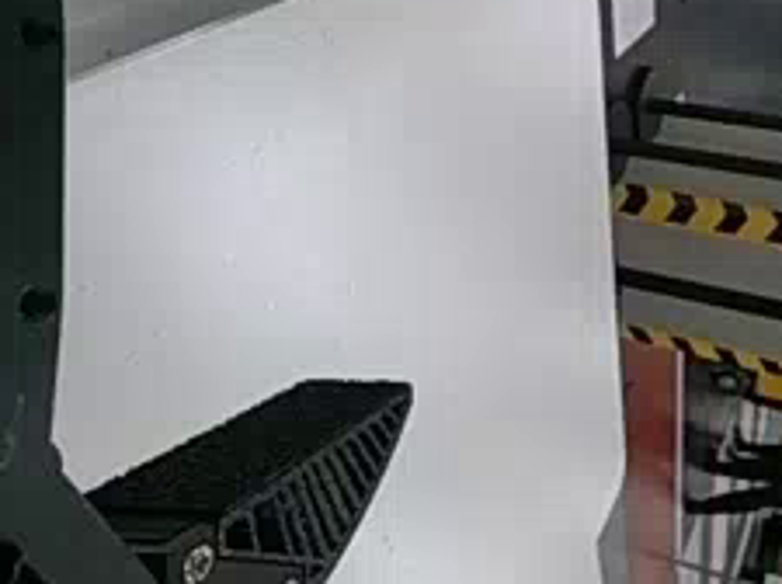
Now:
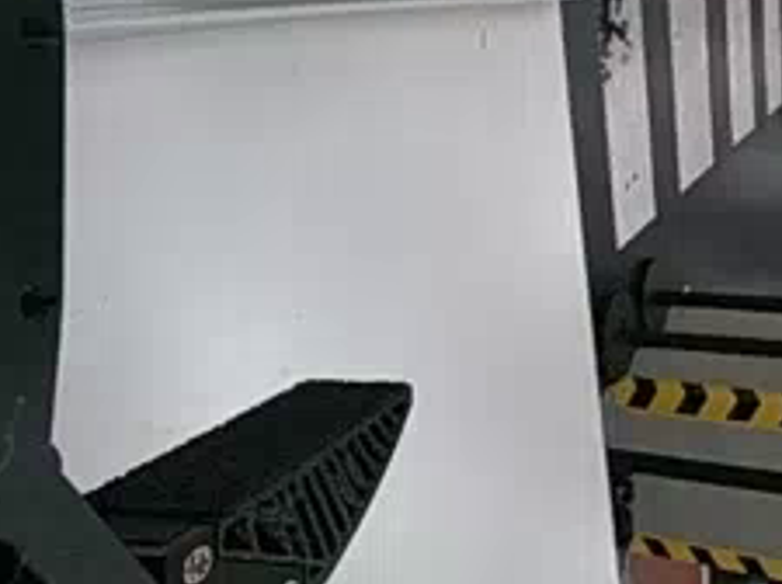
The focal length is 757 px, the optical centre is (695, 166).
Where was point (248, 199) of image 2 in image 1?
[276, 195]
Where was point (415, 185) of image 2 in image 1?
[445, 128]
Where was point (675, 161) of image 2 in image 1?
out of view
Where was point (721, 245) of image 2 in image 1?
[717, 50]
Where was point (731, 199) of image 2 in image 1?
[730, 4]
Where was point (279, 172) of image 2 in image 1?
[306, 156]
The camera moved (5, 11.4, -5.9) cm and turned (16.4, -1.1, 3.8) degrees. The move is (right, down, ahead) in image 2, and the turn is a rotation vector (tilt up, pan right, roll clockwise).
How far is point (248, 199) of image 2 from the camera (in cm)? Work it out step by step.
In image 1: (276, 195)
Lens distortion: small
Corrected for the turn = (276, 195) rotated by (-16.4, 1.1, -3.8) degrees = (281, 448)
Disparity in y = 448 - 199 = 249 px
Pixels from centre = 448 - 166 = 282 px
Depth = (focal length * move down - pixels from centre * move ahead) / disparity = (757 * 11.4 - 282 * (-5.9)) / 249 = (8629.8 - (-1663.8)) / 249 = 10293.6 / 249 = 41.3 cm
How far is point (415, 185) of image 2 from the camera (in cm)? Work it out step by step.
In image 1: (445, 128)
Lens distortion: small
Corrected for the turn = (445, 128) rotated by (-16.4, 1.1, -3.8) degrees = (459, 364)
Disparity in y = 364 - 185 = 179 px
Pixels from centre = 364 - 166 = 198 px
Depth = (focal length * move down - pixels from centre * move ahead) / disparity = (757 * 11.4 - 198 * (-5.9)) / 179 = (8629.8 - (-1168.2)) / 179 = 9798 / 179 = 54.7 cm
